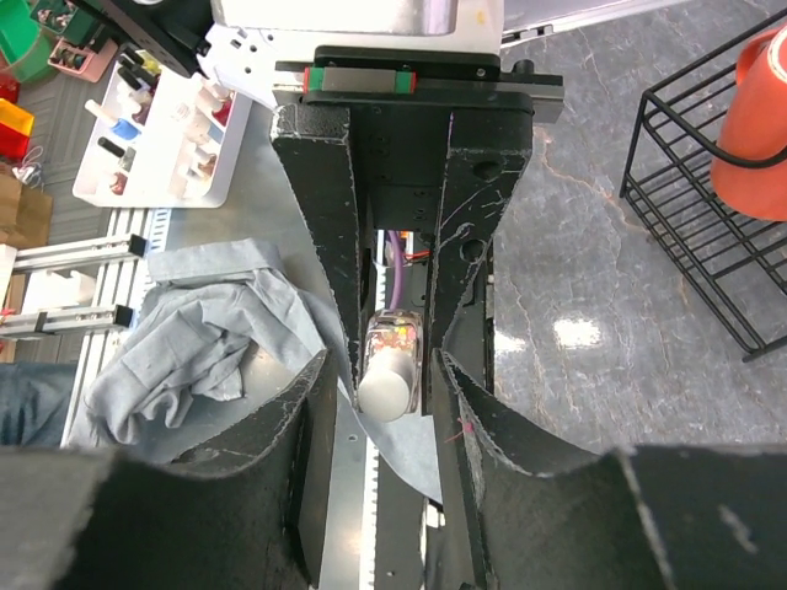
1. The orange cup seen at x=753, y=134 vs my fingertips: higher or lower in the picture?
Higher
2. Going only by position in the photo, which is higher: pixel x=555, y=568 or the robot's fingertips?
The robot's fingertips
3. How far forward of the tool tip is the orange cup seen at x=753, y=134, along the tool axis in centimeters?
About 16.8 centimetres
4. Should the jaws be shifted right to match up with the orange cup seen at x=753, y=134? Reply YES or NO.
YES
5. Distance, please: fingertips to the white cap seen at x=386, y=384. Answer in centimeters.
About 0.8 centimetres
